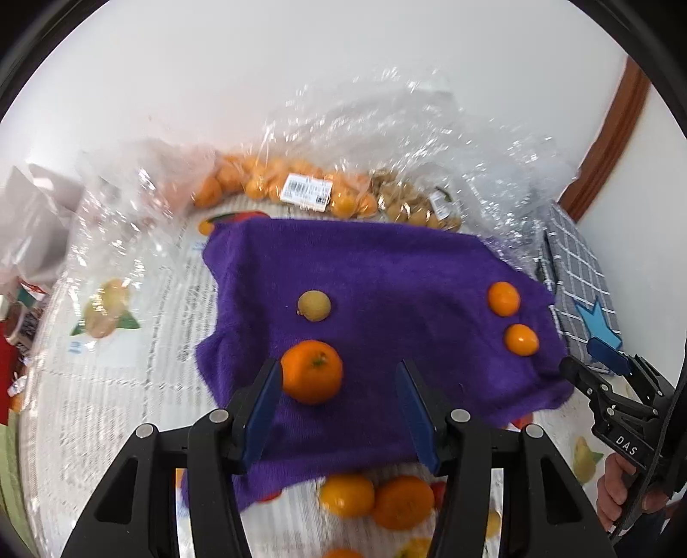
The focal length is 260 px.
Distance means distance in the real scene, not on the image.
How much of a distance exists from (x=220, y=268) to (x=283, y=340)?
8.4 centimetres

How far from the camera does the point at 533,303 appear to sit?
0.825ft

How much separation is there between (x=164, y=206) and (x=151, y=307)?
104 mm

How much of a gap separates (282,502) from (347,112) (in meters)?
0.408

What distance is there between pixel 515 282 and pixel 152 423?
0.398m

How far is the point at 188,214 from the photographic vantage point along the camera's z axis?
26.7 centimetres

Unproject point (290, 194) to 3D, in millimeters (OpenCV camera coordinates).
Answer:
(-59, -123, 294)

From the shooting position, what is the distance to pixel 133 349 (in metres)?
0.166

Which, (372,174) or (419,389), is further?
(372,174)

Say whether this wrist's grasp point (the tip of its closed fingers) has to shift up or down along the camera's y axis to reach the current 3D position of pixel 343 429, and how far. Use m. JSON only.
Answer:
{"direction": "down", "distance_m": 0.057}

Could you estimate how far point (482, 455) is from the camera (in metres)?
0.055

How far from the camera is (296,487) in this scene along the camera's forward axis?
0.140 m

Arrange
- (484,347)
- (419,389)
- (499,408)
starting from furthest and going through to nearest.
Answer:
(484,347) > (499,408) > (419,389)

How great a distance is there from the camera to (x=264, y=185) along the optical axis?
0.966 ft

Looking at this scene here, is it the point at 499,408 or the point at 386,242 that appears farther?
the point at 386,242

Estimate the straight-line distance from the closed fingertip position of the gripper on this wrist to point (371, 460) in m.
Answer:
0.062

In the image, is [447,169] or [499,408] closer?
[499,408]

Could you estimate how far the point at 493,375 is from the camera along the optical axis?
8.42 inches

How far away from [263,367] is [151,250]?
8.10 inches

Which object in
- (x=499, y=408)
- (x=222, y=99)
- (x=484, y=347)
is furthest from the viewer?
(x=222, y=99)

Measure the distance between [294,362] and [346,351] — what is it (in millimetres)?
56

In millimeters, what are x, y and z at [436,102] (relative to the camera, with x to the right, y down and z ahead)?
(140, -280, 282)

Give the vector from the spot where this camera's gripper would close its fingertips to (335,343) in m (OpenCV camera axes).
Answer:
(-0.003, 0.002, 0.077)

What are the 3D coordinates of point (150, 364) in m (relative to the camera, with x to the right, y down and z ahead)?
(-0.149, 0.053, 0.164)

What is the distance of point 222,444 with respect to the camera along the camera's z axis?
0.211ft

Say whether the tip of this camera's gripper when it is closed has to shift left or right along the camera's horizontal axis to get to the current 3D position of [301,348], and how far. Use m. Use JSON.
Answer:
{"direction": "left", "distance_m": 0.024}

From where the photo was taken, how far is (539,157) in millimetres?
180
